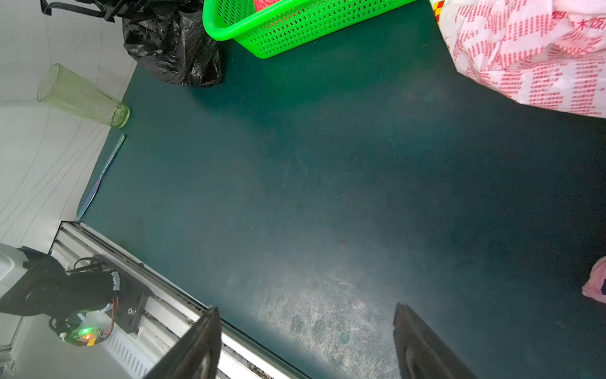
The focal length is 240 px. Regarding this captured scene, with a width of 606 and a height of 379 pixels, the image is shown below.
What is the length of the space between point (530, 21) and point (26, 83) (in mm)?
834

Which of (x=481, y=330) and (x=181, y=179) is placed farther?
(x=181, y=179)

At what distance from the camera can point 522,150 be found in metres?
0.243

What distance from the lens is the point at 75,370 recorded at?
43.6cm

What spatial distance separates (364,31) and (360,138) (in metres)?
0.165

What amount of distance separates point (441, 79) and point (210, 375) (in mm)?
348

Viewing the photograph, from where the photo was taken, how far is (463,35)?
0.240 m

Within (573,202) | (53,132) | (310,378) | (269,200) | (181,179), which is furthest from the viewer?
(53,132)

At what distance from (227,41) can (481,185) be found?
51.1 cm

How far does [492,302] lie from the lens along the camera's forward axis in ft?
0.735

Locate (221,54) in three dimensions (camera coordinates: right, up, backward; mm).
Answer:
(-172, 264, -492)

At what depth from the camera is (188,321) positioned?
35.7 cm

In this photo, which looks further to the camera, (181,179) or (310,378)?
(181,179)

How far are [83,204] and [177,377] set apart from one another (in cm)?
71.0

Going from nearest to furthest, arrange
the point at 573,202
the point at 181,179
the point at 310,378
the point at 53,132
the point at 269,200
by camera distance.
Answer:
the point at 573,202 < the point at 310,378 < the point at 269,200 < the point at 181,179 < the point at 53,132

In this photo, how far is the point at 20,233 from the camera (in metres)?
0.541

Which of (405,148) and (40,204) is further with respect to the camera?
(40,204)

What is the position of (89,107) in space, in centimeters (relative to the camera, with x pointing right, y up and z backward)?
(-47.7, 17.1, -51.9)

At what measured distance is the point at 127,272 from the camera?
434 millimetres

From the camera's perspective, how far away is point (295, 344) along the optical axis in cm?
28.7

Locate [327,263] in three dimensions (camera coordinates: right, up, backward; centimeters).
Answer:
(3.0, -8.6, -29.6)

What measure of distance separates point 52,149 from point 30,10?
265 millimetres

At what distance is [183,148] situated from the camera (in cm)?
46.7
